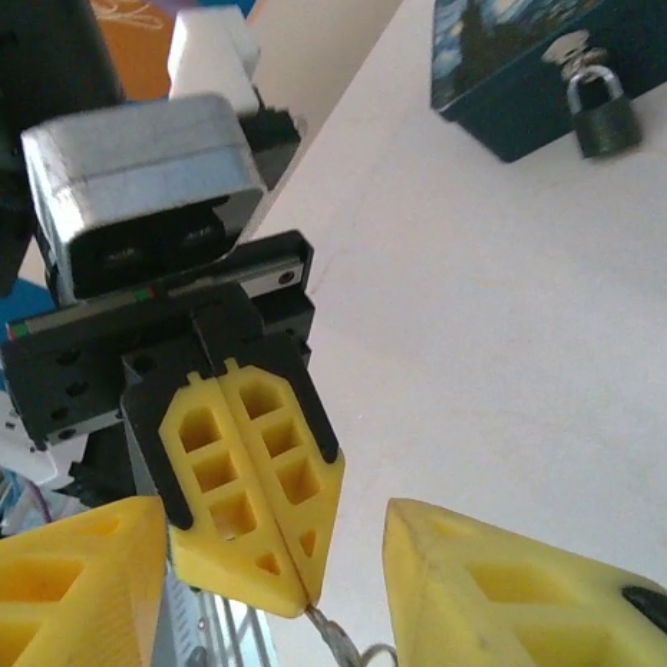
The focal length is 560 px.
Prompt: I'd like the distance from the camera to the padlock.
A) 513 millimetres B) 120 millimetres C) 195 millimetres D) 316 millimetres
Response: D

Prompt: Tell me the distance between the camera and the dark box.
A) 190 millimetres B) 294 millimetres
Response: B

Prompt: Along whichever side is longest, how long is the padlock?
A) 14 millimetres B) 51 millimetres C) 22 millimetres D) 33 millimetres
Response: B

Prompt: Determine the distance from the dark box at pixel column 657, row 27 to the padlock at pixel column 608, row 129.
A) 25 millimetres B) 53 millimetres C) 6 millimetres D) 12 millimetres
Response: B

